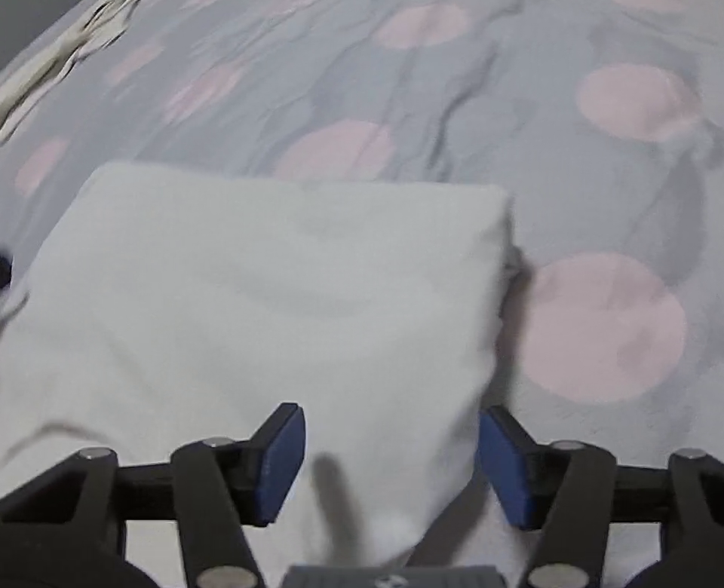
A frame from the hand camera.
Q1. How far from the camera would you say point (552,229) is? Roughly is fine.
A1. 0.24 m

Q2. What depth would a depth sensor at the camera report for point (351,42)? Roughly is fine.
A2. 0.40 m

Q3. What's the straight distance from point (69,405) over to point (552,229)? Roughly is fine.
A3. 0.23 m

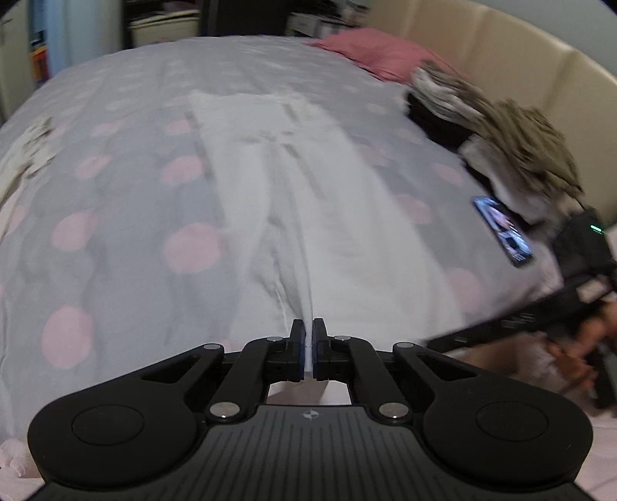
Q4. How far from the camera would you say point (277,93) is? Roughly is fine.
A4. 0.64 m

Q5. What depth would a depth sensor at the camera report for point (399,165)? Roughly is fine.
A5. 0.50 m

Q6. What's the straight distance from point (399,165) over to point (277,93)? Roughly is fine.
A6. 0.37 m

